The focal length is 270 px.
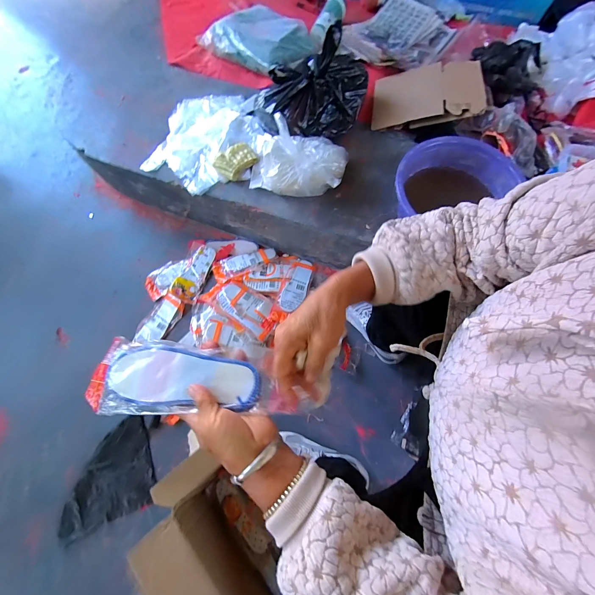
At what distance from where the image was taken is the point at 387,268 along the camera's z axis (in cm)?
29.4

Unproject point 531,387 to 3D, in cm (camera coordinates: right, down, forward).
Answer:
(15.8, 6.1, 18.0)

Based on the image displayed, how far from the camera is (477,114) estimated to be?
2.334 feet

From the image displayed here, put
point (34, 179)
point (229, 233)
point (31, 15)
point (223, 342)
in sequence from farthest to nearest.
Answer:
1. point (31, 15)
2. point (34, 179)
3. point (229, 233)
4. point (223, 342)

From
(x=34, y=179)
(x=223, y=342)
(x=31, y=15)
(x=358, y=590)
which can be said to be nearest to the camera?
(x=358, y=590)

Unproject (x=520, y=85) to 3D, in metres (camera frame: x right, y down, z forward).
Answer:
(0.683, -0.648, 0.814)

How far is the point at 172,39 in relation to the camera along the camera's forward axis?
0.933 m

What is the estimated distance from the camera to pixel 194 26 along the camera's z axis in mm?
940

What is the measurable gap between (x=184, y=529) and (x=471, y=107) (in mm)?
1157

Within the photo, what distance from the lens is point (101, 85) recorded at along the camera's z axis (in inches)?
33.45

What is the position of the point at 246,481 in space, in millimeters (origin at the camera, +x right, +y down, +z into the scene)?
(-48, 175, 253)

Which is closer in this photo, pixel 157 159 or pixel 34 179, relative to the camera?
pixel 157 159

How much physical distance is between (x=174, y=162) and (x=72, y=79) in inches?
20.31

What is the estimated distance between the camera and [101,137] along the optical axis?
792mm

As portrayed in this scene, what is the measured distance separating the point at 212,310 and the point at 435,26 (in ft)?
4.098

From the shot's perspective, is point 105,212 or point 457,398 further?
point 105,212

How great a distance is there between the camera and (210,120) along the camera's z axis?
0.785 meters

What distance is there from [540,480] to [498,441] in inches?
1.11

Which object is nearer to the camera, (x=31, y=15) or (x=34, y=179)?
(x=34, y=179)

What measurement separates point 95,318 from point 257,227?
0.657 meters

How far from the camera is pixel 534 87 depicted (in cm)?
81.6

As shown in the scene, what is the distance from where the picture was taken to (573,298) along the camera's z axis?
181 mm

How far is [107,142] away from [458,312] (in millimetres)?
1009
